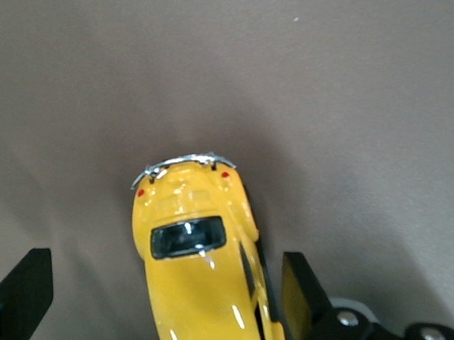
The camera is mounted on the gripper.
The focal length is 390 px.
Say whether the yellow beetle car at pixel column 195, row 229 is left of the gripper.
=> no
